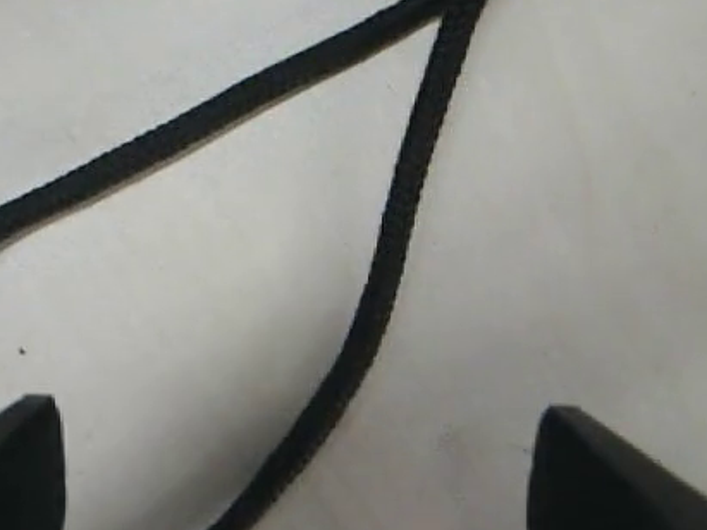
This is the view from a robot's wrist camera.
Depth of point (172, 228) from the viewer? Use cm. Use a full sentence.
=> The distance from the camera to point (172, 228) is 17.2 cm.
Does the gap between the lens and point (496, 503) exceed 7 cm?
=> yes
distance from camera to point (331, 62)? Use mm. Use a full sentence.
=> Looking through the camera, point (331, 62) is about 170 mm away.
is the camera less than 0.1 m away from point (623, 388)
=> no
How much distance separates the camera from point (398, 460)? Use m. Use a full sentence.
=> Point (398, 460) is at a depth of 0.177 m.
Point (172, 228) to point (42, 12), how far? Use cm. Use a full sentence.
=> The distance separating point (172, 228) and point (42, 12) is roughly 5.2 cm.
